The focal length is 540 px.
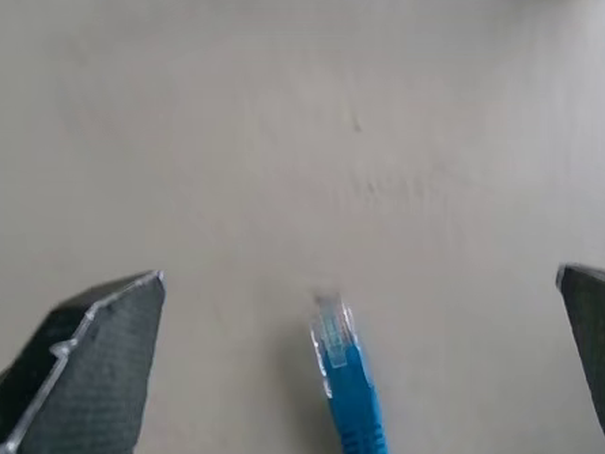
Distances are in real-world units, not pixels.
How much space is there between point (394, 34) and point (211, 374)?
113 millimetres

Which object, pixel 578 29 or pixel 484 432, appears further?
pixel 578 29

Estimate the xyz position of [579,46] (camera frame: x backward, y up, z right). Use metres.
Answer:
(-0.162, 0.055, 0.085)

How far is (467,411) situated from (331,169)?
73mm

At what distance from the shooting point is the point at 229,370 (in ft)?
0.44

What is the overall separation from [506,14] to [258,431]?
143 millimetres

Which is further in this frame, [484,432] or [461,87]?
[461,87]

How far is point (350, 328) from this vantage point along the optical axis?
0.451ft

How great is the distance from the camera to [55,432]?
0.06 meters

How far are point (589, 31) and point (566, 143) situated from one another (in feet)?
0.13

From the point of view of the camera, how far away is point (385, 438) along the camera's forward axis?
0.13 m

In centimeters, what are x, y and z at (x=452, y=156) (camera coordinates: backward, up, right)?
(-15.3, 2.0, 4.3)

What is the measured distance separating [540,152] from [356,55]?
0.06 metres

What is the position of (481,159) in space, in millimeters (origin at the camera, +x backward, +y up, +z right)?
(-152, 19, 51)

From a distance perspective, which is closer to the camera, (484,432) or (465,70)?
(484,432)

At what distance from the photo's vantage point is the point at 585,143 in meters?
0.15

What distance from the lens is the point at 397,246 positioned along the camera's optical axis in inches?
5.70

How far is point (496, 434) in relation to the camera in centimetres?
12.8

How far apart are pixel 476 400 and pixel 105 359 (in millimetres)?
93

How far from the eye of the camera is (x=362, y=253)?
0.14m

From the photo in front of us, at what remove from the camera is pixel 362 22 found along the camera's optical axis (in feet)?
0.54
